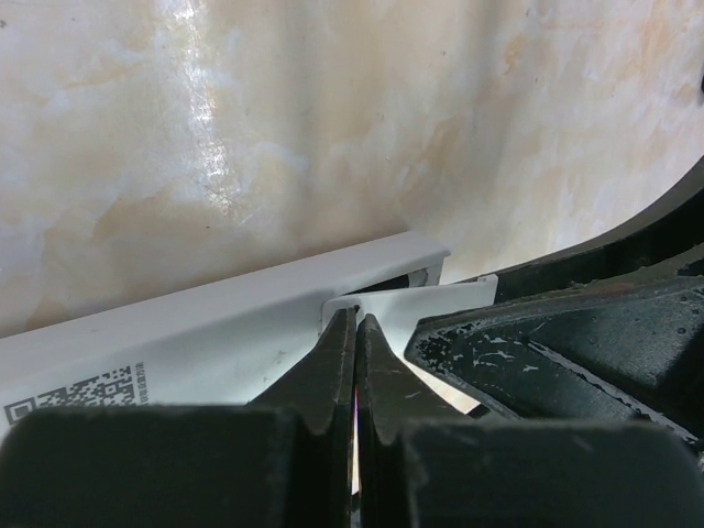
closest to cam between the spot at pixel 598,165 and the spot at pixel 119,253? the spot at pixel 119,253
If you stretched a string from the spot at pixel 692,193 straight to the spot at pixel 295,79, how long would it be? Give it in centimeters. around 13.4 cm
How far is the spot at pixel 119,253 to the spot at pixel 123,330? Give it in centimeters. around 2.0 cm
